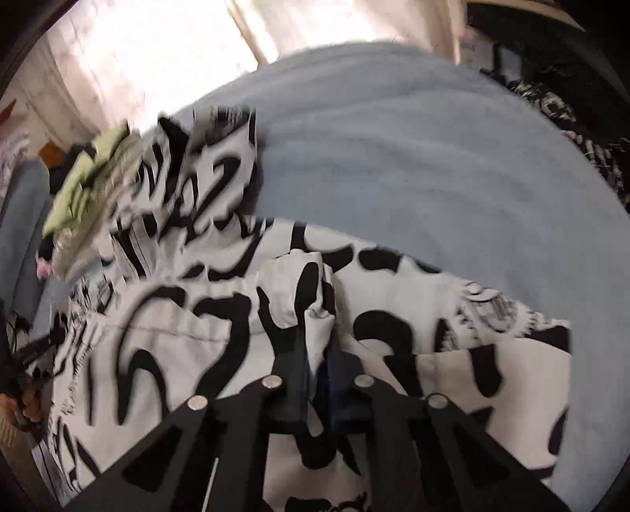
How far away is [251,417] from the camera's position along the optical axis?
0.060 meters

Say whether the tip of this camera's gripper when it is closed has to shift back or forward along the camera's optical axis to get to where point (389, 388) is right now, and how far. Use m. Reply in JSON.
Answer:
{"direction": "back", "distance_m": 0.057}

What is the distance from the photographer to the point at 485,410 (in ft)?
0.251

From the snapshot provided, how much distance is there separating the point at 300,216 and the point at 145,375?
0.555ft

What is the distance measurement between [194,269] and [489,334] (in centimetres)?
21.0

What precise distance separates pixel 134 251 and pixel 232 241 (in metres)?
0.110

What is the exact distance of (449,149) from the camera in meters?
0.184

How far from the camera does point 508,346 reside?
88mm

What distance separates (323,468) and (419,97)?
15.59 inches

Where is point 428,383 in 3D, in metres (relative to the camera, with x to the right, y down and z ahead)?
(0.051, 0.051, 0.094)

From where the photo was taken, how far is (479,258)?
123mm

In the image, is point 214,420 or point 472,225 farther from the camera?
point 472,225

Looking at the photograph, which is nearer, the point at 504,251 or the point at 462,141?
the point at 504,251

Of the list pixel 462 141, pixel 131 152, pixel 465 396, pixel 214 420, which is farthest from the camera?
pixel 131 152

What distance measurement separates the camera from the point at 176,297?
0.161 m

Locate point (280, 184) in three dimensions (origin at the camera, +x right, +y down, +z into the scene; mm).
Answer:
(-34, -84, 219)

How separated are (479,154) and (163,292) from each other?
30.3cm

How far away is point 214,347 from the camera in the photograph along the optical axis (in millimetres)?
135

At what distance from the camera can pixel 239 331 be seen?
14.0 cm

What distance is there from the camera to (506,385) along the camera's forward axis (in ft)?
0.258

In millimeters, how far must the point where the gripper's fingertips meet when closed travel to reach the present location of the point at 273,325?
27

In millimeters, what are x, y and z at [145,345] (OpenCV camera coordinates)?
(-122, 53, 136)

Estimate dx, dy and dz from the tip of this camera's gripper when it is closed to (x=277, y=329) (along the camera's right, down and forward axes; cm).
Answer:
(-2.3, -0.4, 0.2)

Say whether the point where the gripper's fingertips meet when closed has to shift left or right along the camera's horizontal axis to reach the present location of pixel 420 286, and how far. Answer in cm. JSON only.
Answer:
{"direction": "right", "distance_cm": 5.7}

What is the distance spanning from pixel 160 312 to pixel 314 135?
24.6 centimetres

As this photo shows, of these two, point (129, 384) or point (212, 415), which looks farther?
point (129, 384)

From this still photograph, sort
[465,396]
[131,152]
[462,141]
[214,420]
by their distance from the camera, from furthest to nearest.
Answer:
[131,152] > [462,141] > [465,396] > [214,420]
